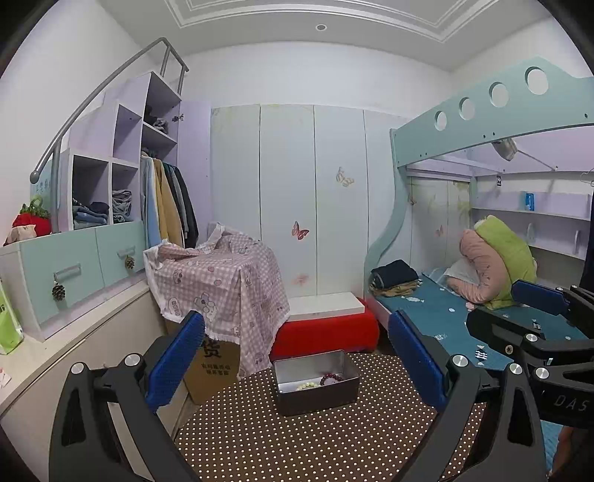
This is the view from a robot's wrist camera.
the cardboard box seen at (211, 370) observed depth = 1.0 m
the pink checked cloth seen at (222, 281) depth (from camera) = 0.9 m
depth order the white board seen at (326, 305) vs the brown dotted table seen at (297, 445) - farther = the white board
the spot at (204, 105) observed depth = 1.4 m
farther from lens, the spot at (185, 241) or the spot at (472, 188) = the spot at (472, 188)
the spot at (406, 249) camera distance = 1.8 m
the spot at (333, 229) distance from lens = 1.7 m
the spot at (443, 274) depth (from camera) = 1.5 m
